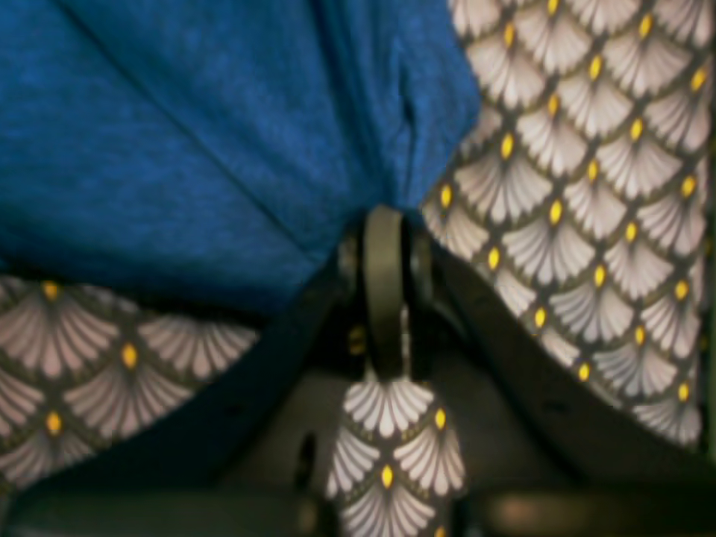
What is the distance between the spot at (413, 141) and the spot at (9, 220), measured point to point in cm?
Answer: 10.8 cm
Depth estimate for the spot at (51, 106), please. (Unit: cm)
Answer: 11.3 cm
what is distance of the spot at (351, 106) to the camera
(Unit: cm)
Answer: 11.8 cm
At what distance from the camera does the spot at (392, 448) appear in cm?
Answer: 13.8 cm
the depth at the spot at (413, 141) in cm?
Answer: 11.8 cm
Which of the spot at (9, 220) and the spot at (440, 441) is at the greater distance from the camera?
Answer: The spot at (440, 441)
Camera-to-spot at (67, 308) range in cm?
Answer: 12.5 cm
If I drew a straight line from the spot at (51, 106) to the spot at (440, 441), how long would it be in cm?
Answer: 15.1 cm
